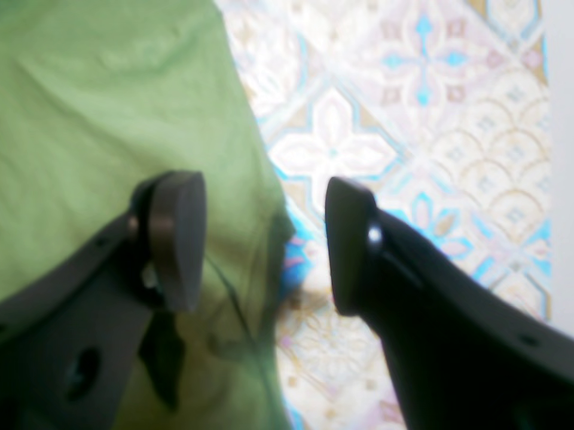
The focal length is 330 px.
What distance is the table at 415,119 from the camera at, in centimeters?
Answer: 23.4 centimeters
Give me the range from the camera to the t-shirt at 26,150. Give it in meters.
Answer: 0.218 meters
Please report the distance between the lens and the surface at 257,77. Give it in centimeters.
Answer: 22.9 centimeters
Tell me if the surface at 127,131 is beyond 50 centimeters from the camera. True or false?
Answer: false
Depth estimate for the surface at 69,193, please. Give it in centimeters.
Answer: 21.9 centimeters
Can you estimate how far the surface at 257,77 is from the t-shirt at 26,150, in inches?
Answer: 6.8 inches
